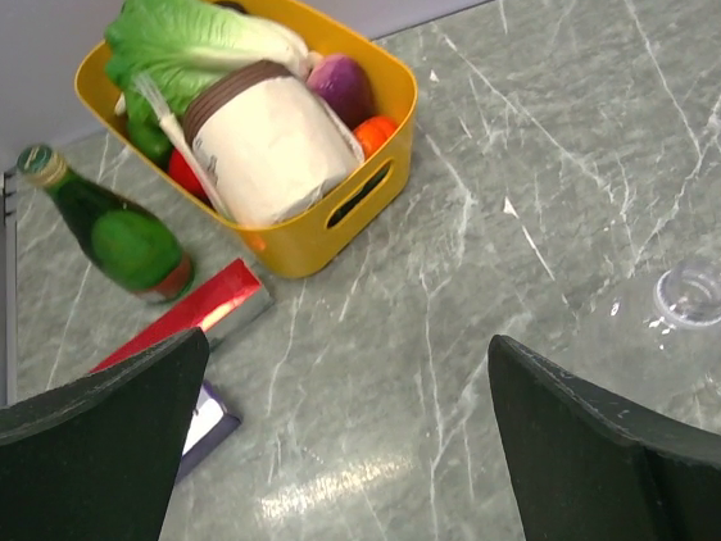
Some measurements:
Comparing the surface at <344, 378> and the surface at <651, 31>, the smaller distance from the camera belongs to the surface at <344, 378>.
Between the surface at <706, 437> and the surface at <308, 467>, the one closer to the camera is the surface at <706, 437>.
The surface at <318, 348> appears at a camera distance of 448 mm.
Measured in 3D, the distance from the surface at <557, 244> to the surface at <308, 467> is 297 mm.
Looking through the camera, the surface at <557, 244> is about 463 mm away.
